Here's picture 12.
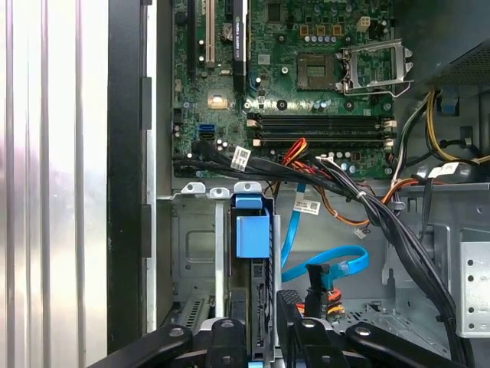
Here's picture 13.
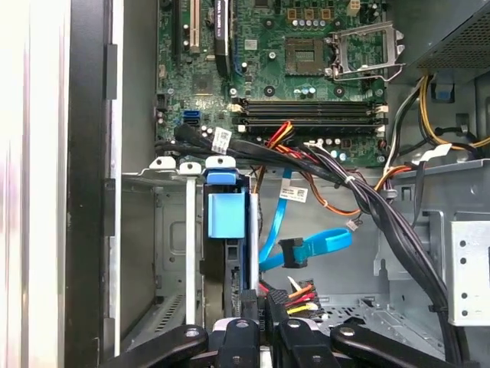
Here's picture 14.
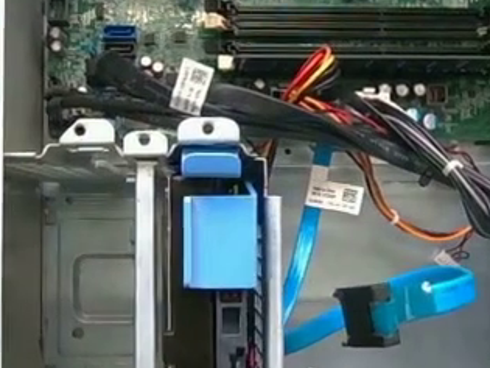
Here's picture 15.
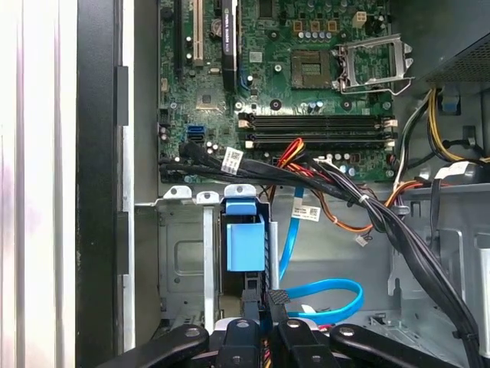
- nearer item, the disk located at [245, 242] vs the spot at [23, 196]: disk located at [245, 242]
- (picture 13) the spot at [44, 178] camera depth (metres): 0.338
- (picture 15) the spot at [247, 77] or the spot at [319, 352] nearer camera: spot at [319, 352]
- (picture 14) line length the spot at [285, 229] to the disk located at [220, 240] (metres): 0.159
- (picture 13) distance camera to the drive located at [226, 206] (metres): 0.179
